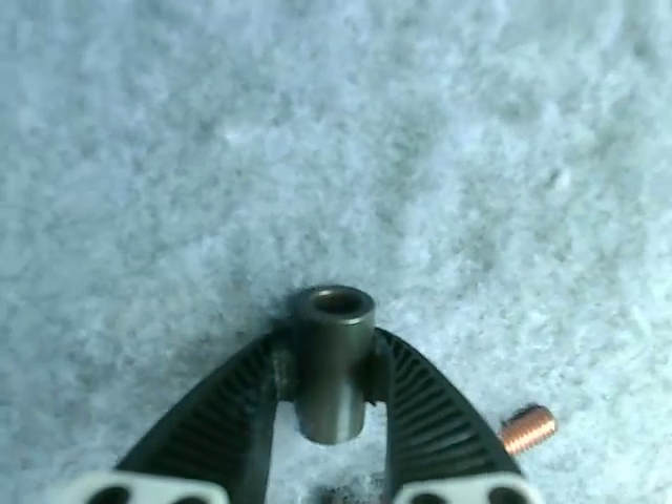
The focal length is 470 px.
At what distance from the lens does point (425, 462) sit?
82 mm

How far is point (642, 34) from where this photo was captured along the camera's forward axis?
10.9 cm

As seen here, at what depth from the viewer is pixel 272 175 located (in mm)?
102

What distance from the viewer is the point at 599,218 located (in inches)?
4.91

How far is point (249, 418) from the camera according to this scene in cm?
9.1

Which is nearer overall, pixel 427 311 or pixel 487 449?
pixel 487 449

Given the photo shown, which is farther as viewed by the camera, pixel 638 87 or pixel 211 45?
pixel 638 87

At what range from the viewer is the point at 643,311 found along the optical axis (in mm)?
139

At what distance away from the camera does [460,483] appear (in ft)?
0.253

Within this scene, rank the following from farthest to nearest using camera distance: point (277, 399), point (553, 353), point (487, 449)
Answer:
point (553, 353)
point (277, 399)
point (487, 449)

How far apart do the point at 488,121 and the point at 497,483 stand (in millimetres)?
75

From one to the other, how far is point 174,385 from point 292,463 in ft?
0.132

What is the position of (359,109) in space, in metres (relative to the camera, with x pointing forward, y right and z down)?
(0.102, 0.003, -0.031)

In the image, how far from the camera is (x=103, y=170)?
0.095 metres

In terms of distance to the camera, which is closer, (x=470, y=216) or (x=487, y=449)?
(x=487, y=449)

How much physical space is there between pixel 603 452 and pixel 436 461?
10.6 centimetres

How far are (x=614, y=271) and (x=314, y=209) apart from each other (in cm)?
8.7

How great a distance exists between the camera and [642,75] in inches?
4.45

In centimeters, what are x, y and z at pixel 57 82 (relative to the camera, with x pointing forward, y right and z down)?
(8.8, -5.4, -3.2)

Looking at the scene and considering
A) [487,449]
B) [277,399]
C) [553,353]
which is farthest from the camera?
[553,353]

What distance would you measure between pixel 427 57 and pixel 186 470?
0.092 m

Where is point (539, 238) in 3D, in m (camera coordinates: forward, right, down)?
(0.123, 0.050, -0.004)

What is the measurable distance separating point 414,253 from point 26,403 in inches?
3.79
